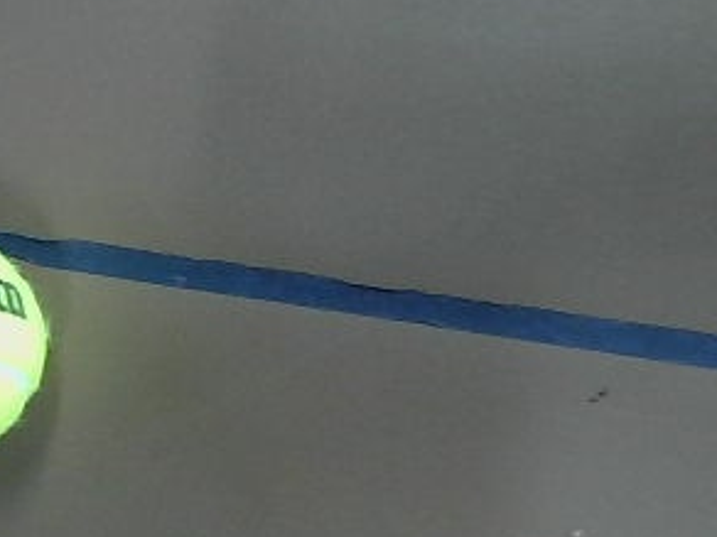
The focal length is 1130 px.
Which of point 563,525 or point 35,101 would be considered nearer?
point 563,525

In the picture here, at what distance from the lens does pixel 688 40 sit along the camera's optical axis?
1.094ft

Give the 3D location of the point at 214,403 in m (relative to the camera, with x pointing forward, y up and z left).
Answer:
(0.348, -0.042, 0.044)

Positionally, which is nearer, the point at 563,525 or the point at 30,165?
the point at 563,525

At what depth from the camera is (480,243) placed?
13.36 inches

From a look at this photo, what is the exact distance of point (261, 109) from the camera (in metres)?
0.350

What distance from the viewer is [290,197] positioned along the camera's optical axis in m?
0.347

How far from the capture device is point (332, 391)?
34.4 centimetres

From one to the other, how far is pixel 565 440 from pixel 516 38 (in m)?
0.120

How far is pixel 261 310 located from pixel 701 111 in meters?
0.141

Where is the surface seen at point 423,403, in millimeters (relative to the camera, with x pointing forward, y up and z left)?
(340, -41, -20)

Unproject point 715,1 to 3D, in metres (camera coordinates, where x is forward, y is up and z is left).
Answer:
(0.333, 0.076, -0.102)

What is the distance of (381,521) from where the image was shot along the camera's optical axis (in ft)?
1.116

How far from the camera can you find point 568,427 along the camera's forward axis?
33.4 centimetres

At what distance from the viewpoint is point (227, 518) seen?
13.65 inches

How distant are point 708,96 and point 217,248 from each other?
15.1 cm

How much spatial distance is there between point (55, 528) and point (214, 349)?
0.078 m

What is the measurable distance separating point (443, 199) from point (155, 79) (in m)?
0.097

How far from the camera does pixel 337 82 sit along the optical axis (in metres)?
0.347

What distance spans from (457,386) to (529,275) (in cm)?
3.9
